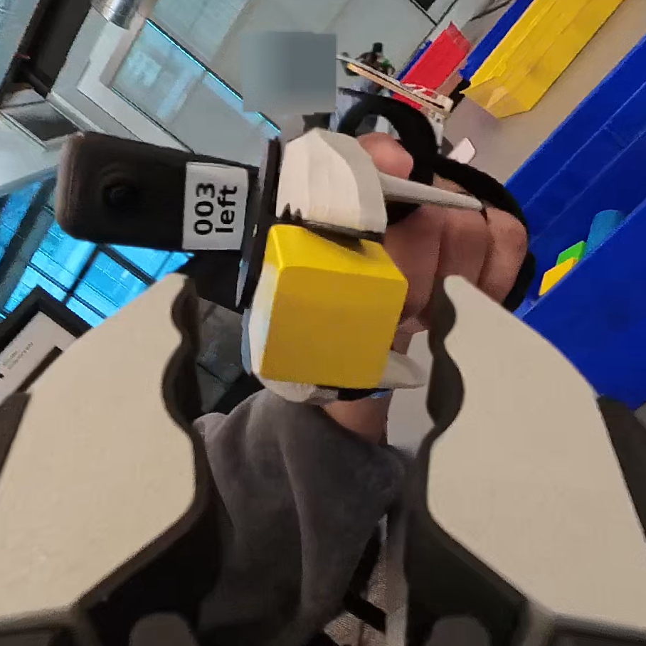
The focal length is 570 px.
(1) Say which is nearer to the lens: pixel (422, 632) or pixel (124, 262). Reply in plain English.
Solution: It's pixel (422, 632).
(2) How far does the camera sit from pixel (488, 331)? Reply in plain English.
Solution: That's 10.6 cm.
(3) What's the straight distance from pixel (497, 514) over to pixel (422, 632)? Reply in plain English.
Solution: That's roughly 35.2 cm.
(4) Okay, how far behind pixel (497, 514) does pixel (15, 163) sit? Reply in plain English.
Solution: That's about 401.4 cm.
